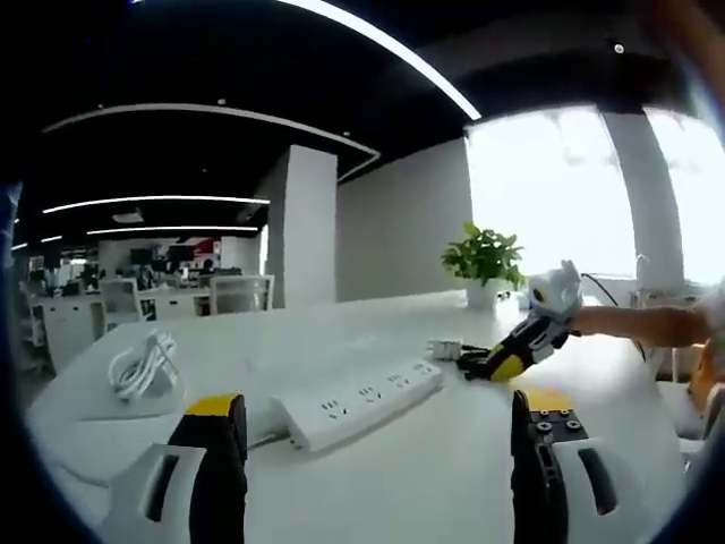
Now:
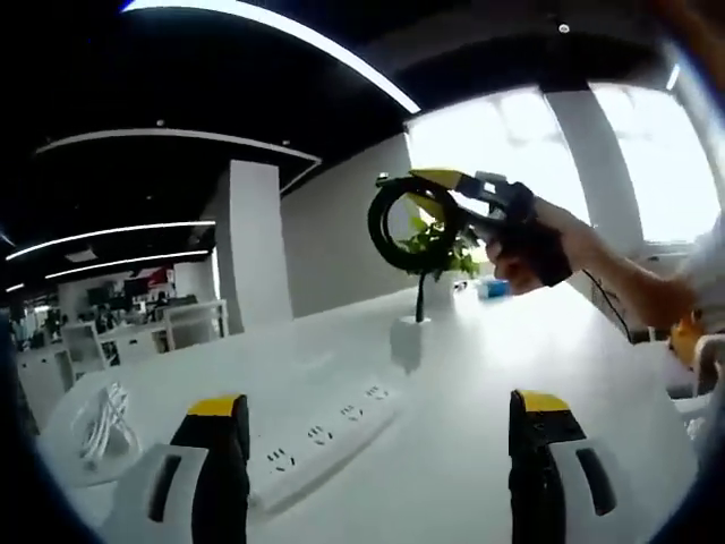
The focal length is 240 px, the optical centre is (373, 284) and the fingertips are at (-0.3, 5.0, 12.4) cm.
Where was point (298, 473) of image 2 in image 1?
[346, 424]
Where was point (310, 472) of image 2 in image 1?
[357, 424]
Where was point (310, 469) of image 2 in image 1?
[358, 423]
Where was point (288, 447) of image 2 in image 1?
[341, 399]
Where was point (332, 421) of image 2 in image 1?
[381, 385]
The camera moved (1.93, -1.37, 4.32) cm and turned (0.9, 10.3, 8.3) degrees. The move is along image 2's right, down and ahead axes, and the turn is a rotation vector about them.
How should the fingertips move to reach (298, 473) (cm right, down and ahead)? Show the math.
In image 1: (346, 424)
Lens distortion: too large to triangulate
Estimated depth ≈ 13.0 cm
Right of the camera ≈ -5.5 cm
Down from the camera ≈ 13.9 cm
Offset = (right, down, depth) - fingertips = (-5.5, 13.9, 13.0) - (-0.3, 5.0, 12.4) = (-5.2, 8.9, 0.6) cm
Between the fingers? no
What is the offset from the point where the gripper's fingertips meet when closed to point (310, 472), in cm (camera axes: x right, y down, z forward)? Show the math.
In image 1: (357, 424)
Lens distortion: too large to triangulate
Estimated depth ≈ 13.9 cm
Right of the camera ≈ -4.8 cm
Down from the camera ≈ 14.5 cm
Offset = (right, down, depth) - fingertips = (-4.8, 14.5, 13.9) - (-0.3, 5.0, 12.4) = (-4.5, 9.5, 1.5) cm
Between the fingers? no
